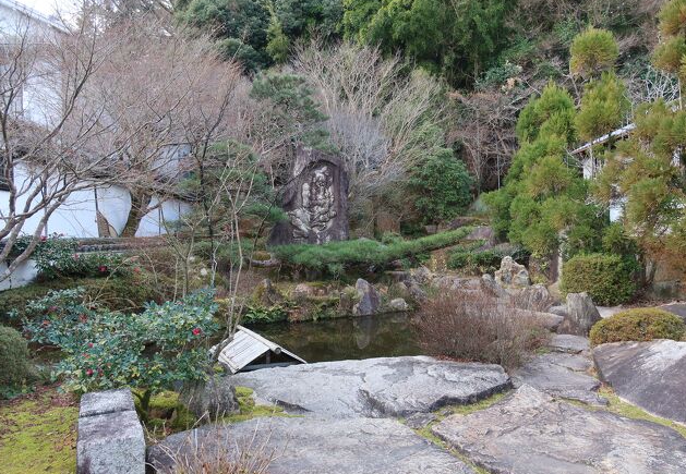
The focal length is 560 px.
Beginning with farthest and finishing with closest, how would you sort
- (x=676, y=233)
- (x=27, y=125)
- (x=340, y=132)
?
1. (x=340, y=132)
2. (x=27, y=125)
3. (x=676, y=233)

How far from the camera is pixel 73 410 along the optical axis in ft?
14.3

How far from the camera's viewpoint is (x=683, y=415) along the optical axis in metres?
3.86

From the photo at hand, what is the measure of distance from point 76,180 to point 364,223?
13.2 m

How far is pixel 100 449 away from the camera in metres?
2.57

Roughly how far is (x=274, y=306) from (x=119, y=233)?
225 inches

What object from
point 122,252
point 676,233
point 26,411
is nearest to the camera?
point 26,411

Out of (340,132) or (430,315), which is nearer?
(430,315)

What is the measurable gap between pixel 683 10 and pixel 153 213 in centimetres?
1289

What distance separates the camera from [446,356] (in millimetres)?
5677

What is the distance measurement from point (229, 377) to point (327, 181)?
9117 millimetres

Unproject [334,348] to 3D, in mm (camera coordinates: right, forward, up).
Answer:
(-142, 9101, -1816)

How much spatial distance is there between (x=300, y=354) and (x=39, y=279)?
4549 mm

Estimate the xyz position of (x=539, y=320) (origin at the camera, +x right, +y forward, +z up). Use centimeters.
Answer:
(239, 676, -102)

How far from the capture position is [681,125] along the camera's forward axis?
7105 millimetres

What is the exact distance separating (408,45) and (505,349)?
16.3m

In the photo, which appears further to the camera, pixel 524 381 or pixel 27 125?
pixel 27 125

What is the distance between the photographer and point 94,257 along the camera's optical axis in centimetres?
985

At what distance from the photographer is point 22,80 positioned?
13.3 feet

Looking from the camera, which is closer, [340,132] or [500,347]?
[500,347]

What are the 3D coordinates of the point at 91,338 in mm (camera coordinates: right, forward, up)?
(-1669, 3703, -672)

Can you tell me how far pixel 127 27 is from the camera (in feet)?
35.6

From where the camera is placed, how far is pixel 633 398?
4296mm
